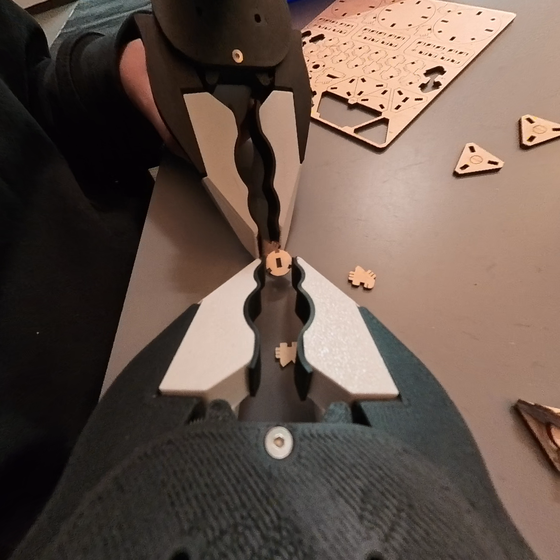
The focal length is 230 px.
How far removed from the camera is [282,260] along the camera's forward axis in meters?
0.15

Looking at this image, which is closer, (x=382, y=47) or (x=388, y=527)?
(x=388, y=527)

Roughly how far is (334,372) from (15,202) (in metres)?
0.26

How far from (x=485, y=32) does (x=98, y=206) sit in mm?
393

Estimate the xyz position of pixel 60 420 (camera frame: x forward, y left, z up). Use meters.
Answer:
(0.160, 0.150, -0.095)

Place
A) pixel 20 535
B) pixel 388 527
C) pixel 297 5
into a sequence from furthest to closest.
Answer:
pixel 297 5
pixel 20 535
pixel 388 527

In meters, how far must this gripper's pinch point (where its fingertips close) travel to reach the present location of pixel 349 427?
0.11

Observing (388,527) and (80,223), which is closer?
(388,527)

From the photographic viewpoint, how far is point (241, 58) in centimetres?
12.6

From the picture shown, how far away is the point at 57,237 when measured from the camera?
0.19 m

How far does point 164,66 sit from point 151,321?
156 millimetres

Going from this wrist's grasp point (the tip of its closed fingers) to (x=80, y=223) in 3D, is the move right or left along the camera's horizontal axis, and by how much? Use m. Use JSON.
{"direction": "left", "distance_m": 0.168}

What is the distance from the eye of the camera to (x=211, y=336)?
80mm

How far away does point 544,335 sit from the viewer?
0.13 meters

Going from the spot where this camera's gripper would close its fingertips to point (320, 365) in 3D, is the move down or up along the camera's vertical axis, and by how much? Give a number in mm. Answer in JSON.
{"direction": "down", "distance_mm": 40}

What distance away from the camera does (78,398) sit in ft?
0.55

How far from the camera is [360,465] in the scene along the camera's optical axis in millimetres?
47

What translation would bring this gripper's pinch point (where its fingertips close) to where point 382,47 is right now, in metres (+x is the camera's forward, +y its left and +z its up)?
(0.076, -0.100, 0.211)

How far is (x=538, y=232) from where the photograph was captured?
14.5 centimetres

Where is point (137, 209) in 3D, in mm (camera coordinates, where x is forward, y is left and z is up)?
(246, 149, 74)

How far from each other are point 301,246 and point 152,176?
219 millimetres

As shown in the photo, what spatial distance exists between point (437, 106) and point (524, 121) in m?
0.06

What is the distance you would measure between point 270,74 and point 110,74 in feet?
0.45

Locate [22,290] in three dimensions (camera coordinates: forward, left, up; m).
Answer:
(0.165, 0.181, -0.007)

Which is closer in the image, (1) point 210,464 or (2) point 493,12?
(1) point 210,464

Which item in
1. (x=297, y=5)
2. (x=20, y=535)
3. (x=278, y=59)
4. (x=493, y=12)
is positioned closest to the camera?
(x=278, y=59)

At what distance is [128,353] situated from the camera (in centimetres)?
17.3
